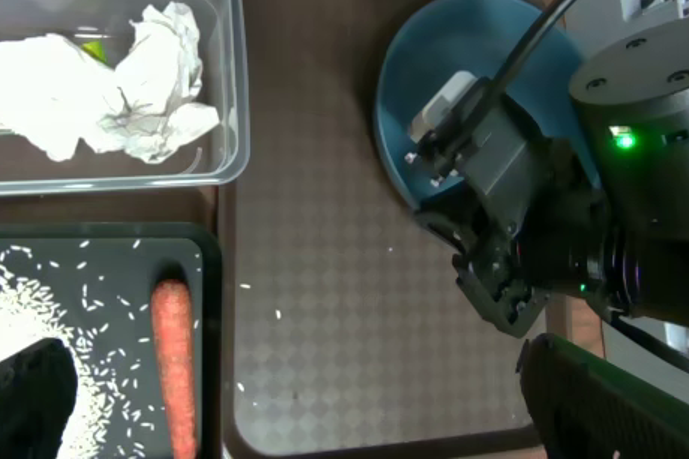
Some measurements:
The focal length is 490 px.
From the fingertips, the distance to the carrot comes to twenty-four centimetres.
